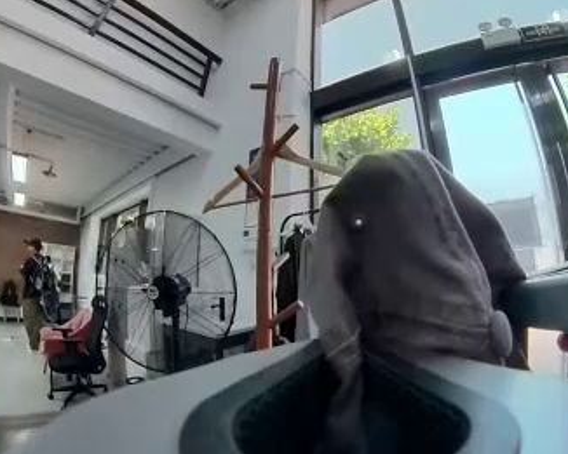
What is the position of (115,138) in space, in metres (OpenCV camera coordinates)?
(-1.968, -0.986, 2.807)

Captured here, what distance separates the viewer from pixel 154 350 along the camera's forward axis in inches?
70.54

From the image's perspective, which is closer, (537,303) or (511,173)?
(537,303)

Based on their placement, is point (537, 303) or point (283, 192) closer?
point (537, 303)

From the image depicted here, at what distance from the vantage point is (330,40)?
2.296 meters

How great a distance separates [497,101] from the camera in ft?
4.149

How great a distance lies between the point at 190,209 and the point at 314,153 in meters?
1.363

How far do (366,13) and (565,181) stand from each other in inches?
92.73

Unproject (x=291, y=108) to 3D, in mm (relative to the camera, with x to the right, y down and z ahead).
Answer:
(39, -934, 1972)

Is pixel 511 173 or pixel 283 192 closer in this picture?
pixel 511 173

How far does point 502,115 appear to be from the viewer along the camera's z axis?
1241 millimetres

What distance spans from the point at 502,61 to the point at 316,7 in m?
2.163

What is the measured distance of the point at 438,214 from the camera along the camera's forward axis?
94mm

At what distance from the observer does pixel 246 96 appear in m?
2.365

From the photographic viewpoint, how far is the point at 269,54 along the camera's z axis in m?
2.301

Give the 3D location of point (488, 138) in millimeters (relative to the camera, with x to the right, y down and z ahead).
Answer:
(1278, -573, 1292)

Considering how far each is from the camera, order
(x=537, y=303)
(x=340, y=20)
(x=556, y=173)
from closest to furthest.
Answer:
(x=537, y=303) → (x=556, y=173) → (x=340, y=20)

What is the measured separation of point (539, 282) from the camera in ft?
0.292

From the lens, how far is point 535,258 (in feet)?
3.418

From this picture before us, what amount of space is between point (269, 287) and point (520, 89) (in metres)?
1.955

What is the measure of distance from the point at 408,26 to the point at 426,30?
17.9 cm

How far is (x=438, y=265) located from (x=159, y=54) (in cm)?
315.0

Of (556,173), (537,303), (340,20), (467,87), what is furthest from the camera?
(340,20)
